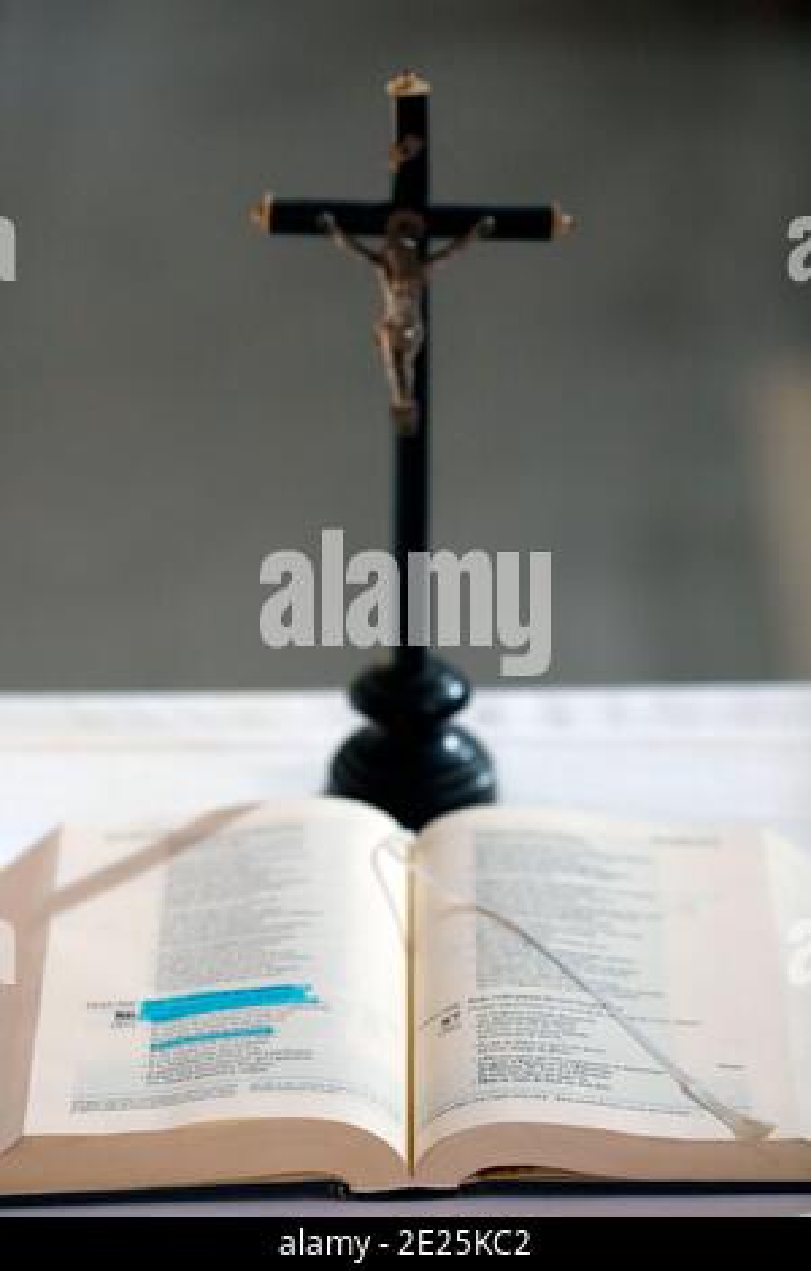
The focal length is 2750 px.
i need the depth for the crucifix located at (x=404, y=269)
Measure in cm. 127.1 cm
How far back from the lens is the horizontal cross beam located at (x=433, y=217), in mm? 1272 mm
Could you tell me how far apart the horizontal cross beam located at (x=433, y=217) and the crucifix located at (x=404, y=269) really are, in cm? 2.8 cm
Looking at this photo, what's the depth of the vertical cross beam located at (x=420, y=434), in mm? 1305 mm
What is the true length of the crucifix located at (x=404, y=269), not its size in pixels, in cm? 37.2 cm
